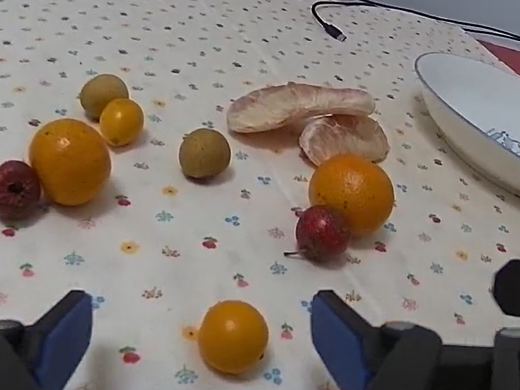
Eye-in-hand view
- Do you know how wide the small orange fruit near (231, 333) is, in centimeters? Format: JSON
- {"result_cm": 2.4}
